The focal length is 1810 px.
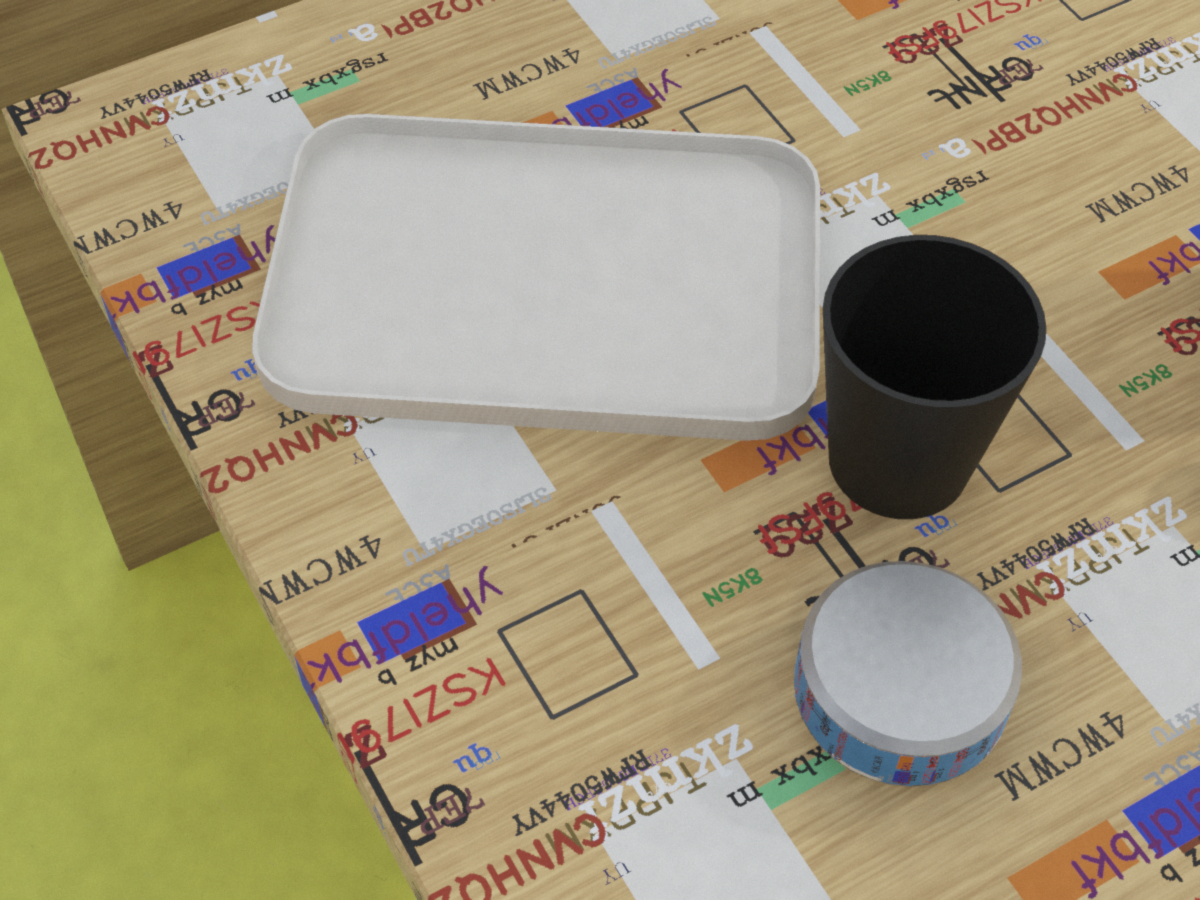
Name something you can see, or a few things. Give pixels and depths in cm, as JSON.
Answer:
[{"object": "tray", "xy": [545, 278], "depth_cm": 84.2}, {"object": "can", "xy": [906, 673], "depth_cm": 68.7}]

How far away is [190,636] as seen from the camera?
1603 mm

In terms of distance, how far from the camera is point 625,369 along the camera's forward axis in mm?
811

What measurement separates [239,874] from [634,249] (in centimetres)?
82.3

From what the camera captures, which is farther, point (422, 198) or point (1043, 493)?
point (422, 198)

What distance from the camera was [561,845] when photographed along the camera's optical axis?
26.90 inches

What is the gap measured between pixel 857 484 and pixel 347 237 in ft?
0.895

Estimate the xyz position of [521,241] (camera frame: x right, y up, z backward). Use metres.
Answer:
(-0.037, 0.099, -0.855)

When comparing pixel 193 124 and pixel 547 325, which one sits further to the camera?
pixel 193 124

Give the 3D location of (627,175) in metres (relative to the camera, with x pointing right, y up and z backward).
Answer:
(0.013, 0.134, -0.880)

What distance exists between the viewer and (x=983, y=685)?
684mm

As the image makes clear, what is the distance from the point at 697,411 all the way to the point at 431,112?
0.228 m

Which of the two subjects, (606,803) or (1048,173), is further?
(1048,173)

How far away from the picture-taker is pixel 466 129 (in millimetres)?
889

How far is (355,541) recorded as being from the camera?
0.761 meters

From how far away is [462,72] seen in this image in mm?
925

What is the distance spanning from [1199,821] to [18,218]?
915mm

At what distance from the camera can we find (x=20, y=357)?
1.782 metres
